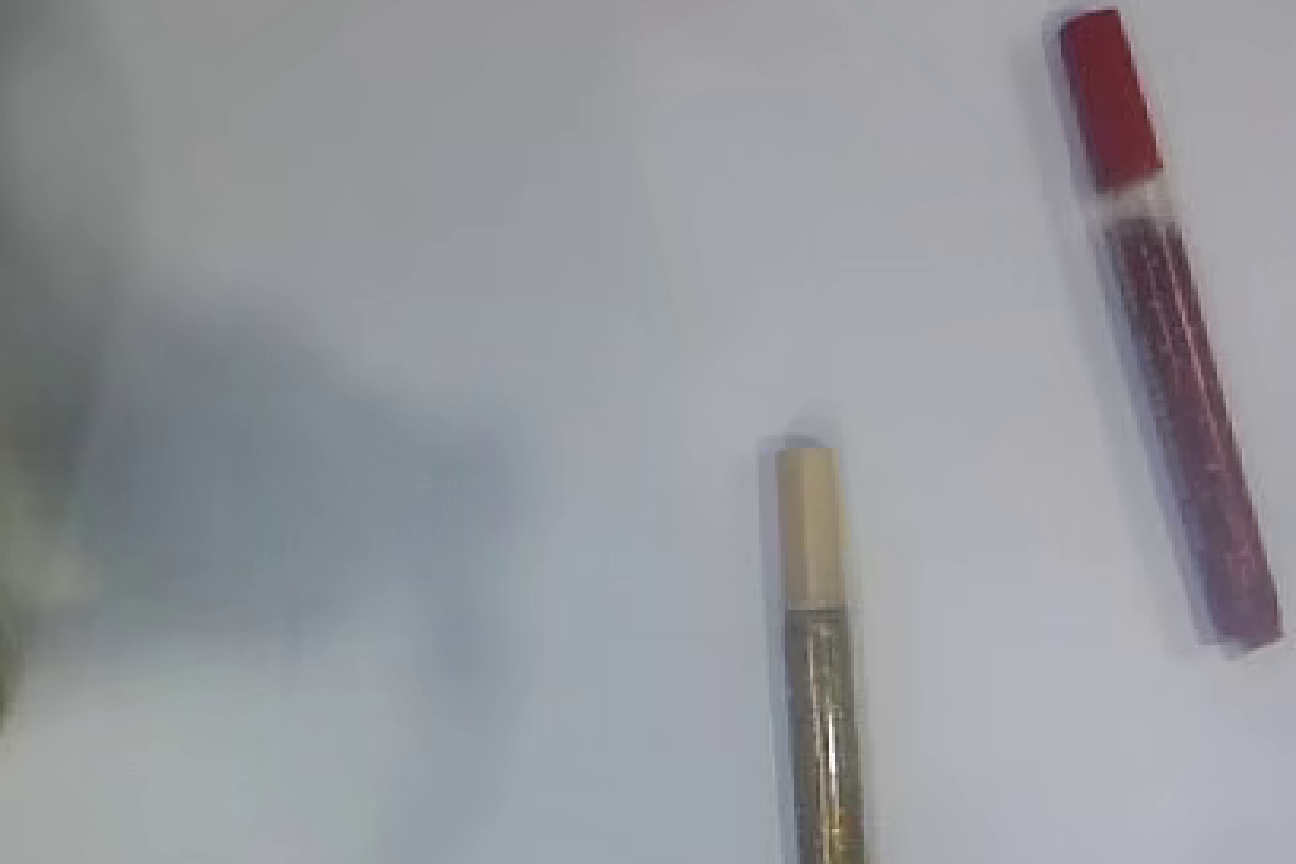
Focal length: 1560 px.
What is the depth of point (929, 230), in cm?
31.4
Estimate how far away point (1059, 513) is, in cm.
32.4
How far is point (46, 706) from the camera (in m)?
0.31
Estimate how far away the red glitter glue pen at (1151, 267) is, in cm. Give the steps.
Physical size ~ 12.9 cm
Endpoints: (1085, 14), (1251, 647)
Size in the image = sqrt((1251 - 1085)**2 + (647 - 14)**2) = 654 px
Depth = focal length * physical size / size in the image = 1560 * 12.9 / 654 = 30.8 cm
